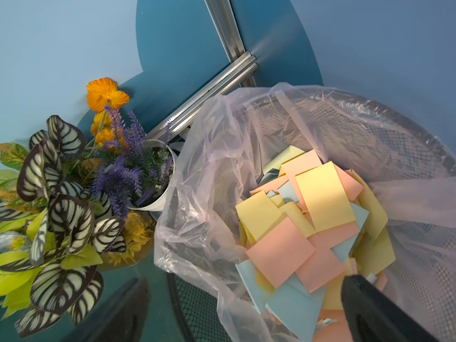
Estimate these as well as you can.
What's the grasp width for the yellow sticky note @ [326, 199]? Give it in cm.
=> 4.4 centimeters
Say which is more distant from the camera: the yellow sticky note @ [326, 199] or the white pot.
=> the white pot
Estimate depth: the pink square sticky note @ [304, 162]. Give it in cm.
=> 25.4 centimeters
